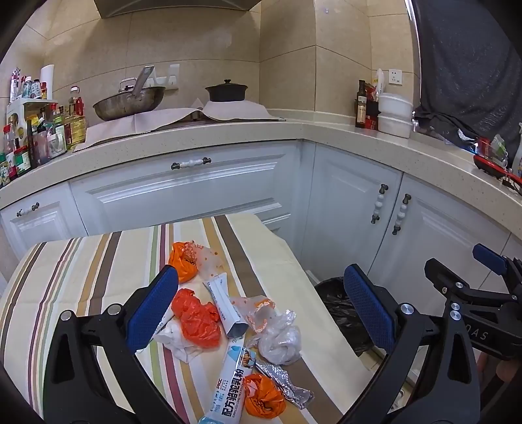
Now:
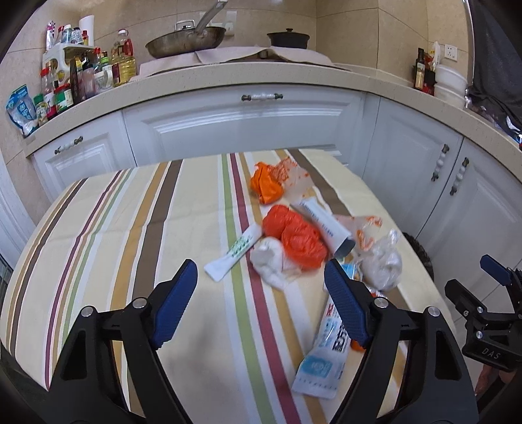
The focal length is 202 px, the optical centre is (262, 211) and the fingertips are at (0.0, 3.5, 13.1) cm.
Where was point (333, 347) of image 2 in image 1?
[222, 412]
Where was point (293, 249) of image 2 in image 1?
[188, 333]
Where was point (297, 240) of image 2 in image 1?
[190, 326]
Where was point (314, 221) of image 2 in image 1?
[214, 304]
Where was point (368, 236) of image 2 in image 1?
[261, 319]
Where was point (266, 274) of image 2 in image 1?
[172, 350]
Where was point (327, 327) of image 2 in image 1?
[216, 397]
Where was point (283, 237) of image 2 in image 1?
[182, 321]
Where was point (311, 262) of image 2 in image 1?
[205, 343]
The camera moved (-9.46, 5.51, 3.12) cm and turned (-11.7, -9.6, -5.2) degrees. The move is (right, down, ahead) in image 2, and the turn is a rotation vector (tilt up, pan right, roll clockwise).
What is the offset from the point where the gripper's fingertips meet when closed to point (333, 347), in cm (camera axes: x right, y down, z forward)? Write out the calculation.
Match in image 1: (222, 412)
Lens distortion: too large to triangulate
Depth ≈ 13.7 cm
Right of the camera ≈ 6.2 cm
Down from the camera ≈ 11.7 cm
From the fingertips = (right, down, depth) - fingertips = (6.2, 11.7, 13.7) - (0.0, 3.5, 13.1) = (6.2, 8.2, 0.6) cm
Between the fingers? no
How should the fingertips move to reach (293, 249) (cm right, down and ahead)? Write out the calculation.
Match in image 1: (188, 333)
Lens distortion: too large to triangulate
Depth ≈ 20.4 cm
Right of the camera ≈ 3.3 cm
Down from the camera ≈ 4.0 cm
From the fingertips = (right, down, depth) - fingertips = (3.3, 4.0, 20.4) - (0.0, 3.5, 13.1) = (3.3, 0.5, 7.3) cm
Between the fingers? no
